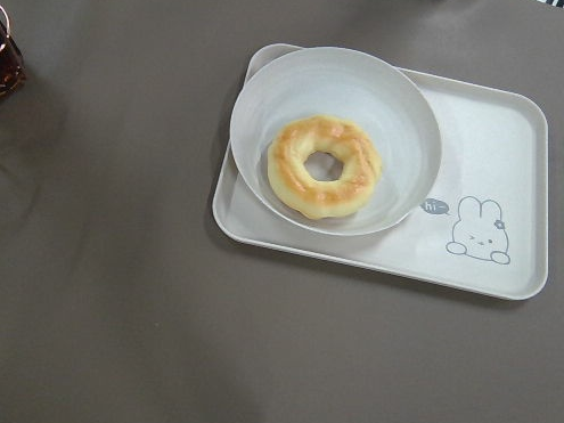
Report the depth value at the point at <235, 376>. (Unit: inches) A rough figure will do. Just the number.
17
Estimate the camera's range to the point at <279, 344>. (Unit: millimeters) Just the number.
439
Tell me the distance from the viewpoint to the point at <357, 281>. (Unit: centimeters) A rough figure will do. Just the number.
47
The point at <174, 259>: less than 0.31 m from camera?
No.
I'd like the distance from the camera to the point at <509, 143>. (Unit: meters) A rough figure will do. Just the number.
0.55
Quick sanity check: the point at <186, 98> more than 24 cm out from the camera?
Yes.
